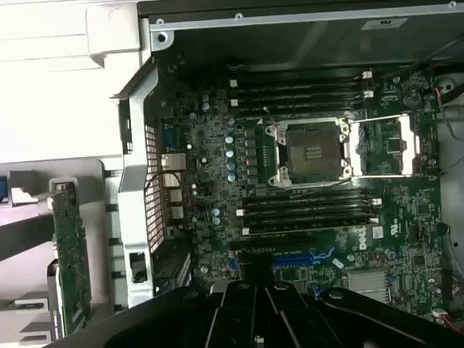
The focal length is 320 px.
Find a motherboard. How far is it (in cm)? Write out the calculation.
Pixel: (312, 172)
Edge pixels: (168, 201), (439, 192)
Size in pixels = √((439 − 168)² + (201 − 192)²) = 271 px
Physical size ≈ 30.2 cm
Distance from the camera = focal length × physical size ÷ size in pixels = 320 × 30.2 ÷ 271 = 35.7 cm
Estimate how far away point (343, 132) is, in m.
0.348
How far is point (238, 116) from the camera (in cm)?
34.7
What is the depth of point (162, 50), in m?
0.203
